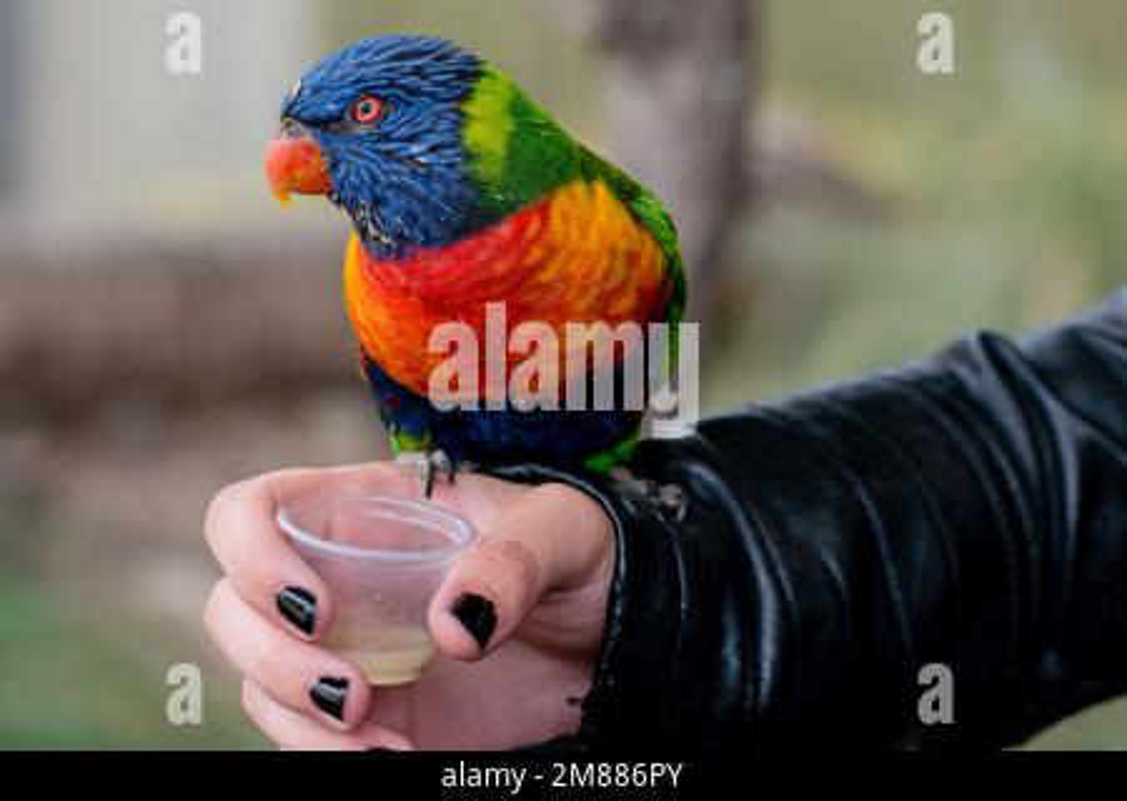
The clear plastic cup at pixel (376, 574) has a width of 0.045 m.
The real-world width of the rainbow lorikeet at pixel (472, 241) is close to 0.075 m.
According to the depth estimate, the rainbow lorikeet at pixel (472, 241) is 0.592 m from the camera.
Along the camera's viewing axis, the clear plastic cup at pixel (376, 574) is 0.535 m out.
